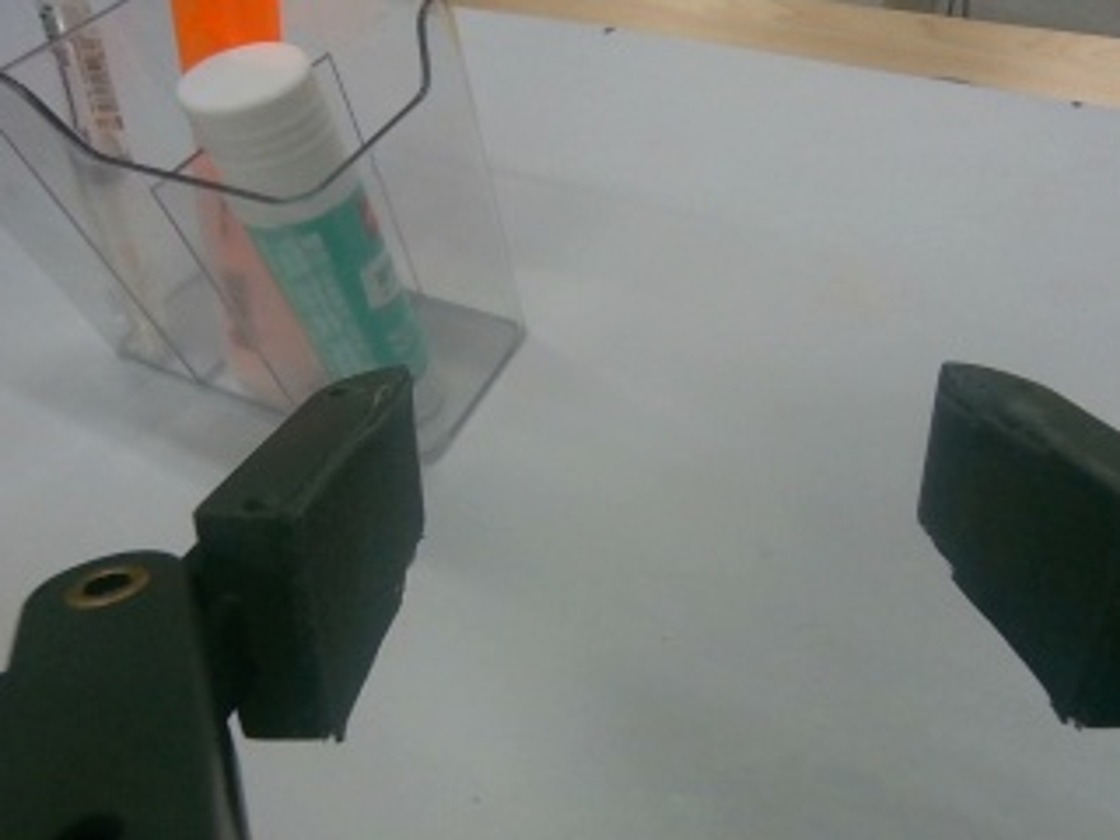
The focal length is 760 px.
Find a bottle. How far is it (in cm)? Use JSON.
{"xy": [250, 96], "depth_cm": 14.0}
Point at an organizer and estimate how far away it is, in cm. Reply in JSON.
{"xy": [148, 288], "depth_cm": 19.4}
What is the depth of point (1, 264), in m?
0.281
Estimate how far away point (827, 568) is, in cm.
18.0
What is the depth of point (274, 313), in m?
0.174
